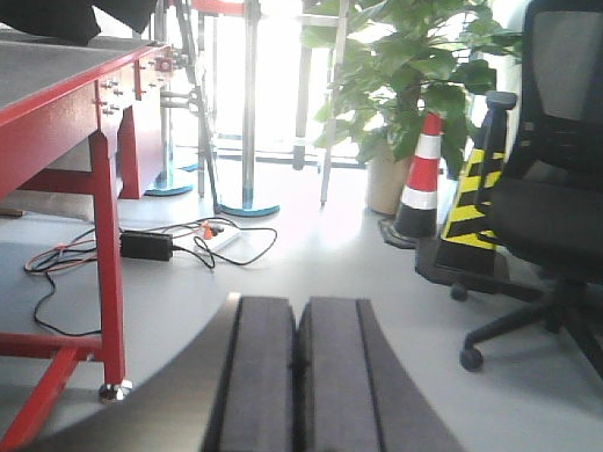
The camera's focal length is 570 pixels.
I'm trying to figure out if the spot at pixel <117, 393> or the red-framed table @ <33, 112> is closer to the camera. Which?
The red-framed table @ <33, 112>.

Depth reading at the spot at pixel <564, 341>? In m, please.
1.76 meters.

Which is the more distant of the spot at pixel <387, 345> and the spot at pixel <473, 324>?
The spot at pixel <473, 324>.

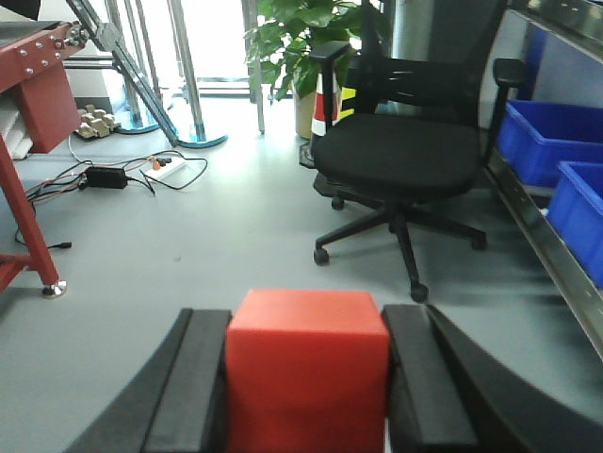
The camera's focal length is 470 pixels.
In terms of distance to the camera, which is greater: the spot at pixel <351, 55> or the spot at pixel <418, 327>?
The spot at pixel <351, 55>.

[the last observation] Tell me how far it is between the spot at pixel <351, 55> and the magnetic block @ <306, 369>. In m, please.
2.09 meters.

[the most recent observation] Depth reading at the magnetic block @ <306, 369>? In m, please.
0.09 meters.

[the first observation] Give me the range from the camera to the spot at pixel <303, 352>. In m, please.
0.10 meters.

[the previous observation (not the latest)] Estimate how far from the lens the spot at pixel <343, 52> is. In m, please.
2.36 meters.

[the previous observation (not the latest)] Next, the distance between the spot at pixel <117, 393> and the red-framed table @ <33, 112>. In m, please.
0.80 meters.

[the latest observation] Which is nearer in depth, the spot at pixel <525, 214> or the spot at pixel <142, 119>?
The spot at pixel <525, 214>.

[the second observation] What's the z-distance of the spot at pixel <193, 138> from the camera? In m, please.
2.59 meters.

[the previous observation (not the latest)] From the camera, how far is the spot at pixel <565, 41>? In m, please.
1.67 meters.

